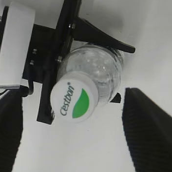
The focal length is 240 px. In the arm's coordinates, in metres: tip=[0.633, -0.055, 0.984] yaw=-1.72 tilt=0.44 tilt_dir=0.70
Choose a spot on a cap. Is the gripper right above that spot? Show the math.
Cap: at (74, 101)
Spot straight below the gripper: (86, 92)
Offset right in the image ≈ -0.006 m
Offset up in the image ≈ -0.006 m
Image right, in the arm's axes = (cos(yaw), sin(yaw)) = (cos(-1.72), sin(-1.72)) = (-0.149, -0.989)
Image up, in the arm's axes = (-sin(yaw), cos(yaw)) = (0.989, -0.149)
Move = offset right × image right + offset up × image up = -0.006 × (-0.149, -0.989) + (-0.006) × (0.989, -0.149) = (-0.005, 0.007) m
Target = tip + move = (0.633, -0.055) + (-0.005, 0.007) = (0.628, -0.048) m
Length of the move = √((-0.005)² + 0.007²) = 0.009 m
Lined up (within 0.02 m)? 0.009 < 0.02, so yes
